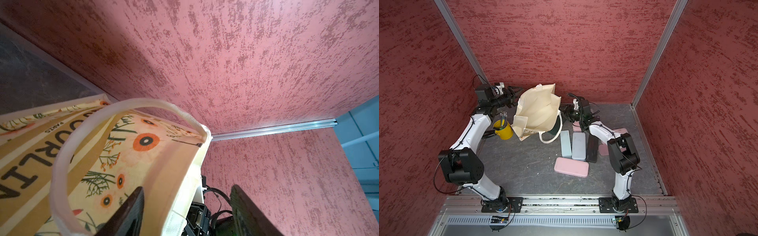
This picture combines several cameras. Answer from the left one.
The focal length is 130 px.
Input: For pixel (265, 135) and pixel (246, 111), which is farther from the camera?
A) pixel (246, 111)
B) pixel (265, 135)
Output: B
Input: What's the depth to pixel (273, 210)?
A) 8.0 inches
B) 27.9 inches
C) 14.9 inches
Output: B
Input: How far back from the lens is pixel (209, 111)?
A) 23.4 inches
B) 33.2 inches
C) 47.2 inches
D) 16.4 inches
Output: A
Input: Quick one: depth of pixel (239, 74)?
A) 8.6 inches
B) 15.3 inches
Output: B
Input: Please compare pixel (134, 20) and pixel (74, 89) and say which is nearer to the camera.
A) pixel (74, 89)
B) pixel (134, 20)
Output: B
